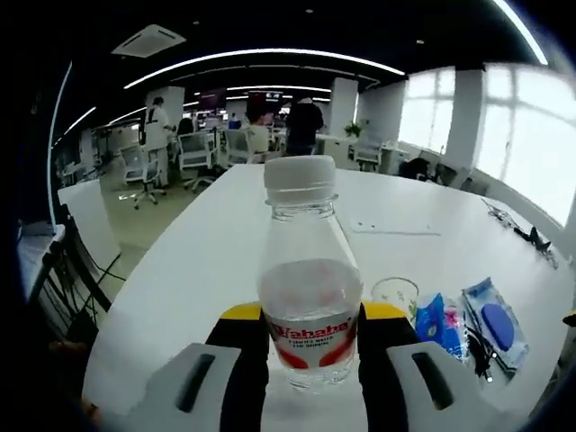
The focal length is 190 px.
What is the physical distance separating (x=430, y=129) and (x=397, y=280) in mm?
3908

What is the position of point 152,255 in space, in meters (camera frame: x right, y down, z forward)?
(-0.308, 0.066, 0.285)

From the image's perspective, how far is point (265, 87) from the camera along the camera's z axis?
4.557m

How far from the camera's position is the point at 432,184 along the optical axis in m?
0.977

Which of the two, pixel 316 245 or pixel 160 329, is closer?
pixel 316 245

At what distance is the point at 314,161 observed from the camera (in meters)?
0.076

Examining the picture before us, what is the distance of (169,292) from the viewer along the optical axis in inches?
8.87

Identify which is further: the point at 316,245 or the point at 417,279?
the point at 417,279

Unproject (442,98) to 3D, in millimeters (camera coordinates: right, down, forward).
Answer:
(2483, -2263, 2272)

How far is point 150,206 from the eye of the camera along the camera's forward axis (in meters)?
2.005

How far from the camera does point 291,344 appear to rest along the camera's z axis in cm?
8.2

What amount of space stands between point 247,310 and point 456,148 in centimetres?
338.0

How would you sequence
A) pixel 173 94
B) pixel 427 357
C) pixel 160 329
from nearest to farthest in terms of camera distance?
1. pixel 427 357
2. pixel 160 329
3. pixel 173 94

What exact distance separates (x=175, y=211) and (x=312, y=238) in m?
2.474

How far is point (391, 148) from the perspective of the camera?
292.3 centimetres

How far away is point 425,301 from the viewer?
0.246 metres

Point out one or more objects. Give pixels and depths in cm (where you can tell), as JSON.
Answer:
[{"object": "white table", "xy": [207, 260], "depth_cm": 30.3}, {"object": "flat sheet", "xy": [394, 227], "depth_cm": 46.8}, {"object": "blue wipes pack", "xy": [493, 326]}, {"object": "black cable", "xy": [477, 353]}, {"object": "blue packet", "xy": [430, 319], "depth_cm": 19.2}, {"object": "clear water bottle", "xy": [310, 269]}]

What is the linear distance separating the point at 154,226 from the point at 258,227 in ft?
6.612
